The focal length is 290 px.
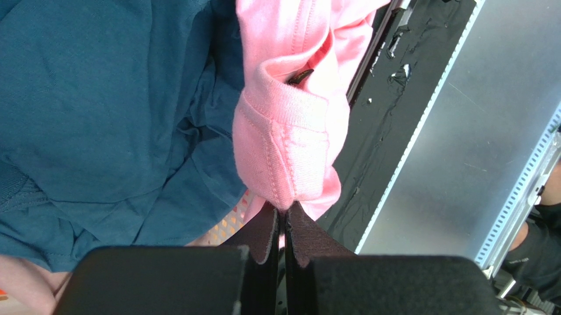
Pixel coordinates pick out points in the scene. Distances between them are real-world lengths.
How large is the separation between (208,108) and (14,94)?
114 millimetres

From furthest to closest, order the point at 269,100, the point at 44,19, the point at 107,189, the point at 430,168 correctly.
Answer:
the point at 430,168 > the point at 107,189 > the point at 44,19 > the point at 269,100

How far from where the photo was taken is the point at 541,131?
57.2cm

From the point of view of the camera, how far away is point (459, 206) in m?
0.519

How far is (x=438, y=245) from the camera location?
1.723 feet

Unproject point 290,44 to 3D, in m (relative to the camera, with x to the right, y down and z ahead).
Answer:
(0.003, -0.052, 0.128)

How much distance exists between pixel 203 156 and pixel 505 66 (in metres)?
0.505

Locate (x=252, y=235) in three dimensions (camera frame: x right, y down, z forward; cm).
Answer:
(-1.0, 2.3, 8.7)

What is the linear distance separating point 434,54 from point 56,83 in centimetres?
41.7

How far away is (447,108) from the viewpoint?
0.428 metres

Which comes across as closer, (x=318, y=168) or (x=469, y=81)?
(x=318, y=168)

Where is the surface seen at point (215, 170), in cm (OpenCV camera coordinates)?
(-5.9, 0.9, 24.3)

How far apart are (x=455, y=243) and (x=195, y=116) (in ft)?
1.811

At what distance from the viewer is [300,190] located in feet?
0.405

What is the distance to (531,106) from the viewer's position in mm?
530

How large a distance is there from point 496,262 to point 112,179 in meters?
0.780

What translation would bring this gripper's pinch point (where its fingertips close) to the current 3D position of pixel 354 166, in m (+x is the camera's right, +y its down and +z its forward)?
(0.095, -0.011, 0.231)

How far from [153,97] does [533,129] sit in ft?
2.239

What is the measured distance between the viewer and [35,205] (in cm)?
19.1

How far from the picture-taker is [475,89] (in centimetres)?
44.4

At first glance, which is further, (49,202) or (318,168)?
(49,202)

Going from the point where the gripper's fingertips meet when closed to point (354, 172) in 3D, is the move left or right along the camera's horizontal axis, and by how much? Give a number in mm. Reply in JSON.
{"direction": "right", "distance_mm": 95}

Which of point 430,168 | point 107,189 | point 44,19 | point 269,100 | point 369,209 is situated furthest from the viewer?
point 430,168

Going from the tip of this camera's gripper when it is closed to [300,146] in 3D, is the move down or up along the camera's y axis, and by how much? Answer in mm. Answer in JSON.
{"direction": "up", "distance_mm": 25}

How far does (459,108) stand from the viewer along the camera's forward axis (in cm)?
44.1

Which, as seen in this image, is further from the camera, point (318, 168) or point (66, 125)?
point (66, 125)

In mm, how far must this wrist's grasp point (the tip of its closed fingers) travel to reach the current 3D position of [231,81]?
118
